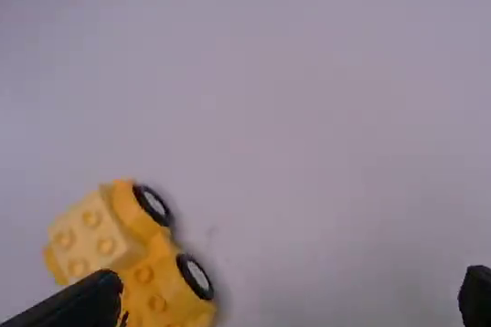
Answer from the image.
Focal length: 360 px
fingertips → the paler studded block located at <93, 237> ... 121 millimetres
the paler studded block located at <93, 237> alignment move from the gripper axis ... left 95 millimetres and down 36 millimetres
